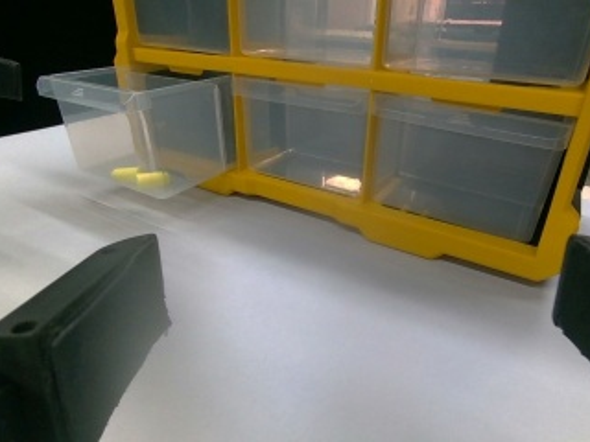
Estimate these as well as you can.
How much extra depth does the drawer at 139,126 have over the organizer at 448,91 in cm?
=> 5.1 centimetres
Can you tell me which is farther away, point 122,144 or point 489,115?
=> point 122,144
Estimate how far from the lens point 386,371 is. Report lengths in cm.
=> 18.8 centimetres
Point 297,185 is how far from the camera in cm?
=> 32.7 centimetres
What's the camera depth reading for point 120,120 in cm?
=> 28.7 centimetres
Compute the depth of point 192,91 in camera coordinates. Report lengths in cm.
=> 29.6 centimetres
